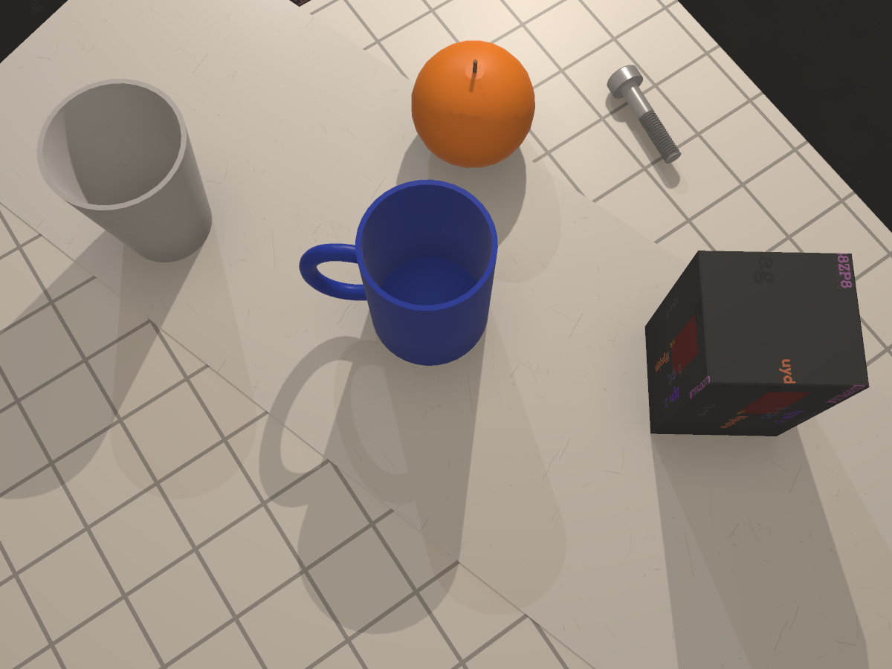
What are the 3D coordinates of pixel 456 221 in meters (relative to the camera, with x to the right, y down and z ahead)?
(0.006, -0.065, 0.498)

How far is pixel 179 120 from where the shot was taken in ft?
1.57

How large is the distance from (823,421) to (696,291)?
0.530 ft

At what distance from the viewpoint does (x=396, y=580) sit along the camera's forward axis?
501mm

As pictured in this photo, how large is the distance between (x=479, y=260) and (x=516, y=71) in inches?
4.72

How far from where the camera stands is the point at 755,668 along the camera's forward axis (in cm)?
48.6

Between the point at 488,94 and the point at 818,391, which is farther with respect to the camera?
the point at 488,94

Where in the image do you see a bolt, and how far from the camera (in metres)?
[642, 109], 0.578 metres

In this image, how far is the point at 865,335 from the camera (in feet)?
1.79

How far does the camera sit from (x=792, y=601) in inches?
19.58

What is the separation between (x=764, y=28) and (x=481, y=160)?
37.5cm

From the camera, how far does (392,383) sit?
0.54 meters

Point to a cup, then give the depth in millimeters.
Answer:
[125,162], 541 millimeters

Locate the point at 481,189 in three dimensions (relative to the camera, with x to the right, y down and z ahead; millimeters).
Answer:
(24, -97, 577)

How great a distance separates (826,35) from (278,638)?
0.62m

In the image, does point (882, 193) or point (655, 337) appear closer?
point (655, 337)

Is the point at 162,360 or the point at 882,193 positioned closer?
the point at 162,360

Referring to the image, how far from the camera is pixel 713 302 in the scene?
423 millimetres

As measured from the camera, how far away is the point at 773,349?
1.364 feet
